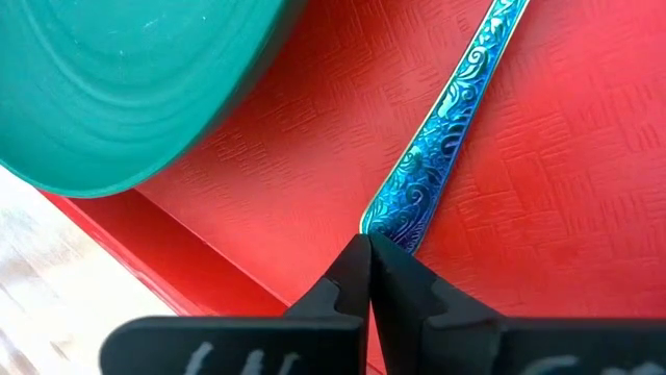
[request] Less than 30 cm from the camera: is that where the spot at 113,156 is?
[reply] yes
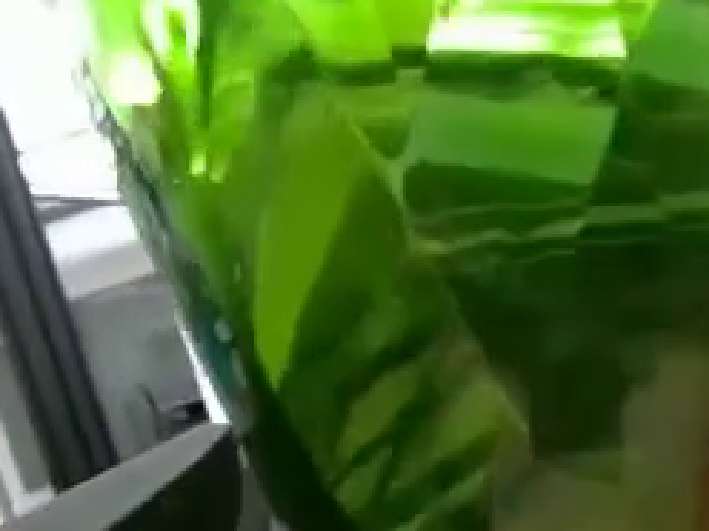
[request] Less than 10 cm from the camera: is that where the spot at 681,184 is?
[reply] yes
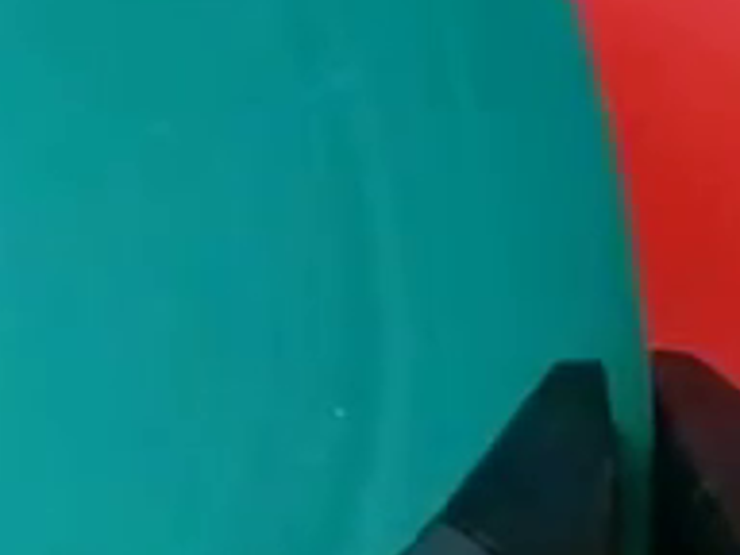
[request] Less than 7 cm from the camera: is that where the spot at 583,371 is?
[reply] no
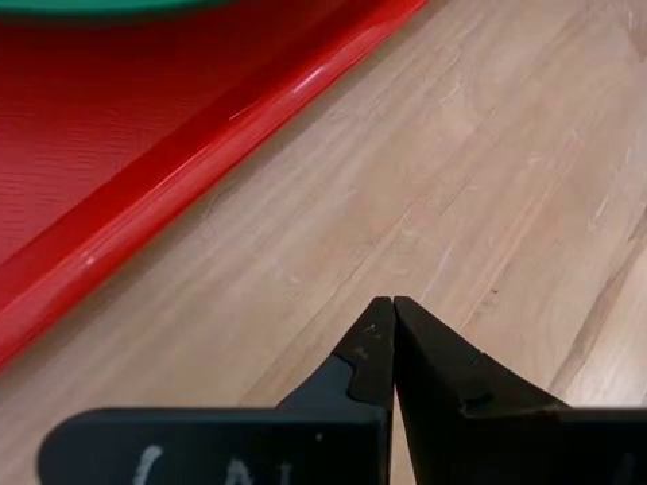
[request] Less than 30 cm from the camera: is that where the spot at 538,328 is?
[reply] yes
